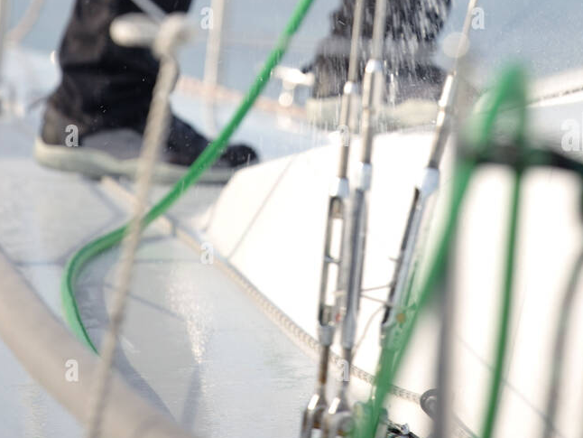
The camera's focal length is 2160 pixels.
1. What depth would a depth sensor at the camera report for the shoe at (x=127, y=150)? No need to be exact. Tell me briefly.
I'd say 3.0 metres.
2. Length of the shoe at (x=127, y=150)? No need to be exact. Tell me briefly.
close to 0.3 metres
